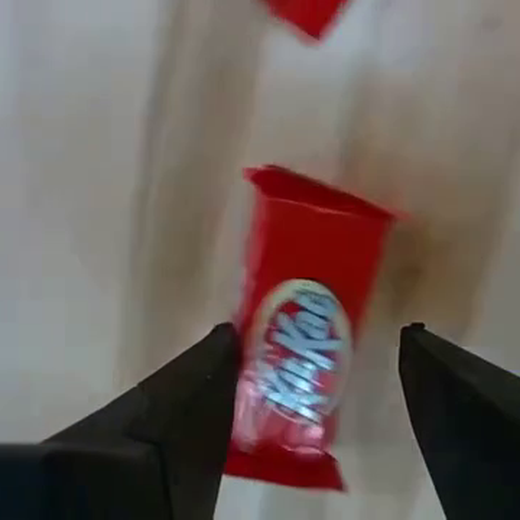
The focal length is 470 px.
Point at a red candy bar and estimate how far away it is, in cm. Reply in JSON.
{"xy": [319, 228], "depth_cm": 10.0}
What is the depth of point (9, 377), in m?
0.121
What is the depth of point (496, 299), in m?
0.117
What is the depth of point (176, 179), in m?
0.107
